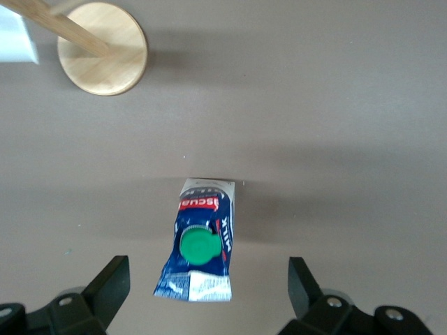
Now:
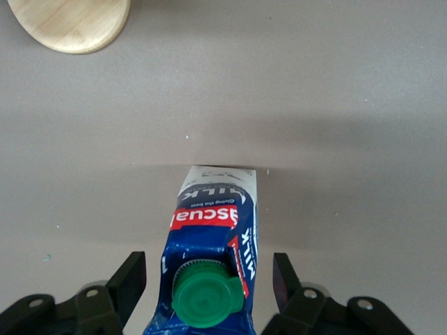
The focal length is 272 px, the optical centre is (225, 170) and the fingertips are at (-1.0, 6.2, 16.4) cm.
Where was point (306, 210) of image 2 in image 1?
[271, 212]
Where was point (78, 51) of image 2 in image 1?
[107, 94]
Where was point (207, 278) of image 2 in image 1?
[200, 234]
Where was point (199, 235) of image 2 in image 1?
[196, 212]
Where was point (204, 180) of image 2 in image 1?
[197, 185]
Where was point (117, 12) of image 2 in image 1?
[137, 69]
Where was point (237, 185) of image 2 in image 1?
[220, 188]
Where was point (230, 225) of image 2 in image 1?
[213, 208]
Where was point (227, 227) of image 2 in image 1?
[212, 209]
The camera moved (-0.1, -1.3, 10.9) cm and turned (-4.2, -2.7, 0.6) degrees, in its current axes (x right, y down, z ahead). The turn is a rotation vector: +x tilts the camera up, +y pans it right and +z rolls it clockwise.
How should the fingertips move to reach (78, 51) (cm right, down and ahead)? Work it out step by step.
Match in image 1: (107, 94)
Lens distortion: small
With the camera's turn undone = (107, 94) rotated by (4.2, 2.7, -0.6) degrees = (119, 75)
Parallax in x = 119 − 78 = 41 px
Pixels from centre = 119 − 225 = -106 px
Depth = (focal length × move right − pixels from centre × move ahead) / parallax = (272 × (-0.1) − (-106) × 10.9) / 41 = (-27.2 − (-1155.4)) / 41 = 1128.2 / 41 = 27.5 cm
Right of the camera ≈ -15.0 cm
Down from the camera ≈ -12.3 cm
From the fingertips = (right, down, depth) − fingertips = (-15.0, -12.3, 27.5) − (-1.0, 6.2, 16.4) = (-14.0, -18.5, 11.1) cm
Between the fingers? no
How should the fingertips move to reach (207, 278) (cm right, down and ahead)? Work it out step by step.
Match in image 1: (200, 234)
Lens distortion: small
With the camera's turn undone = (200, 234) rotated by (4.2, 2.7, -0.6) degrees = (214, 213)
Parallax in y = 213 − 278 = -65 px
Pixels from centre = 213 − 170 = 43 px
Depth = (focal length × move down − pixels from centre × move ahead) / parallax = (272 × (-1.3) − 43 × 10.9) / (-65) = (-353.6 − 468.7) / (-65) = -822.3 / (-65) = 12.7 cm
Right of the camera = (x − centre x) × depth / focal length = (207 − 225) × 12.7 / 272 = -0.8 cm
Down from the camera = (y − centre y) × depth / focal length = (278 − 170) × 12.7 / 272 = 5.0 cm
From the fingertips = (right, down, depth) − fingertips = (-0.8, 5.0, 12.7) − (-1.0, 6.2, 16.4) = (0.2, -1.2, -3.7) cm
Between the fingers? maybe
